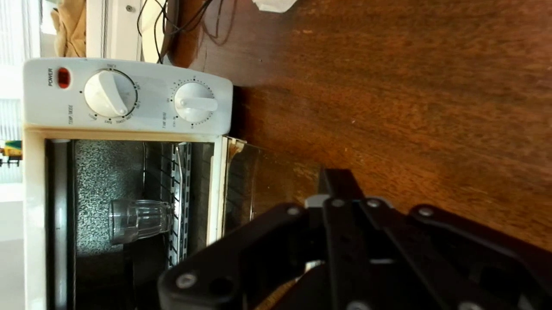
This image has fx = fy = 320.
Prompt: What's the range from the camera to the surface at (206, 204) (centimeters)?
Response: Around 39.1 cm.

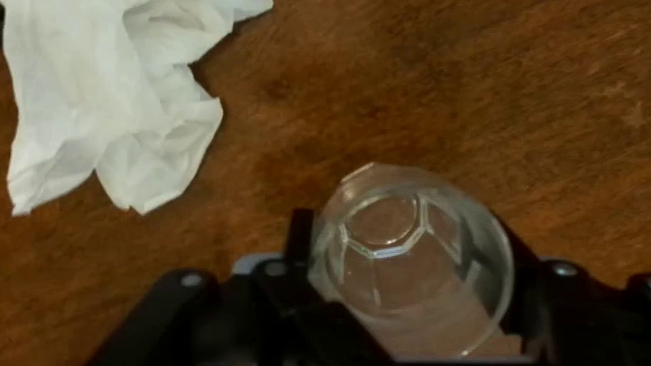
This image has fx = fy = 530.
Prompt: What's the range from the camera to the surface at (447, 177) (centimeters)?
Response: Around 26.7 cm.

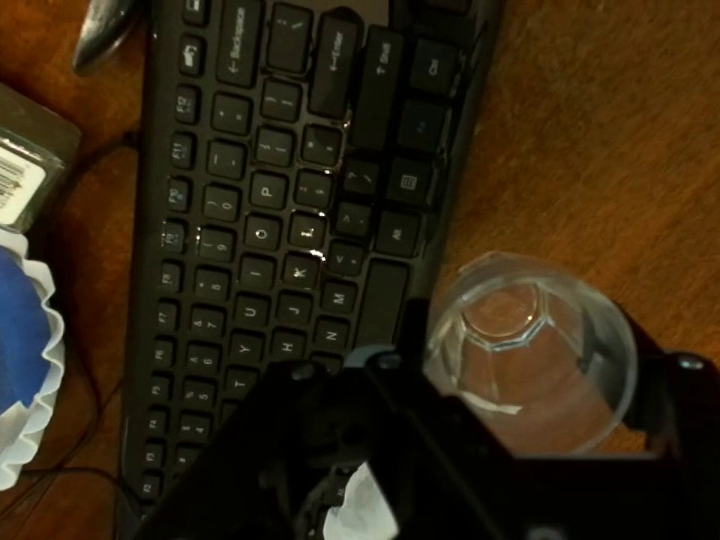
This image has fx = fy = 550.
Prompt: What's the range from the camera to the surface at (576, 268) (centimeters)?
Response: Around 25.8 cm.

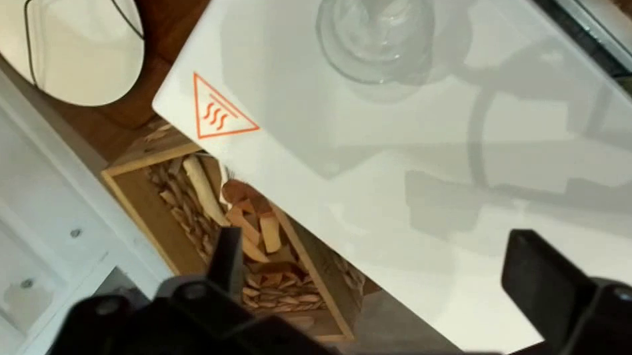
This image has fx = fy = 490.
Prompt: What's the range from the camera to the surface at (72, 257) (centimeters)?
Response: Around 166.5 cm.

